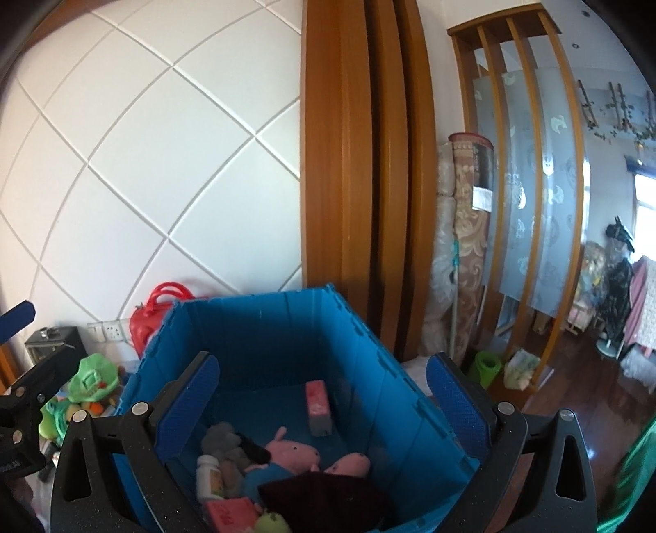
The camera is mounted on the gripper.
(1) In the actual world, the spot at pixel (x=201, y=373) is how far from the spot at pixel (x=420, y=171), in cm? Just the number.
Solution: 87.6
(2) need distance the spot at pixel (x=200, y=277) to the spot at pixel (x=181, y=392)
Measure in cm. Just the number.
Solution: 76.8
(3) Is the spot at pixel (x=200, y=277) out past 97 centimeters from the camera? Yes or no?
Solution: No.
